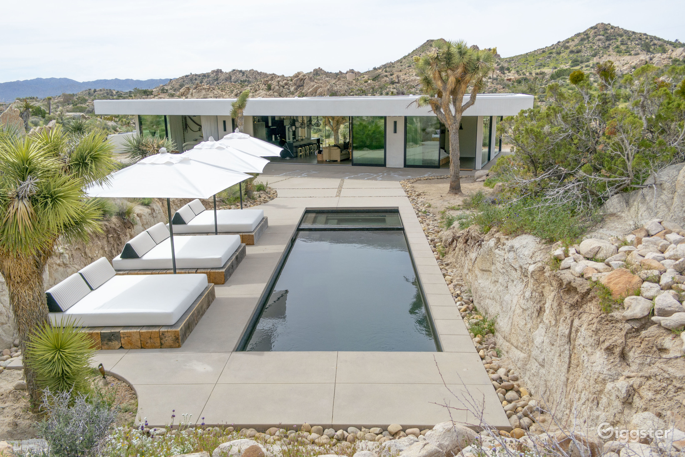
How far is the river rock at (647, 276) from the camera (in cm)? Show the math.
Endpoints: (637, 273), (660, 277)
Physical size ≈ 25.0 cm
Apparent size = √((660 - 637)² + (277 - 273)²) = 23 px
Focal length ≈ 570 px
Depth = focal length · physical size / apparent size = 570 · 25.0 / 23 = 619.6 cm
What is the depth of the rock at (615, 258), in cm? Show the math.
Endpoints: (605, 260), (626, 256)
Physical size ≈ 26.3 cm
Apparent size = √((626 - 605)² + (260 - 256)²) = 21 px
Depth = focal length · physical size / apparent size = 570 · 26.3 / 21 = 713.9 cm
